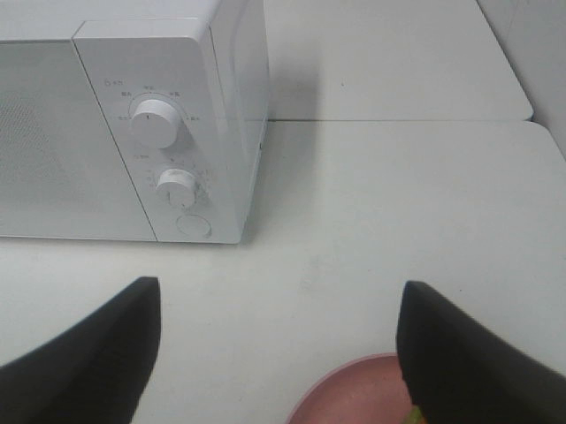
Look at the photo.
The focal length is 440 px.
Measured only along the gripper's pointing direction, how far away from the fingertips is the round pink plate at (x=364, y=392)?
17.6cm
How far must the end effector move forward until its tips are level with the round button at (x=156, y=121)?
23.4cm
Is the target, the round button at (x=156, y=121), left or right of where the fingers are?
left
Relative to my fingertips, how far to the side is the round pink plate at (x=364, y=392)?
right: 6.9cm
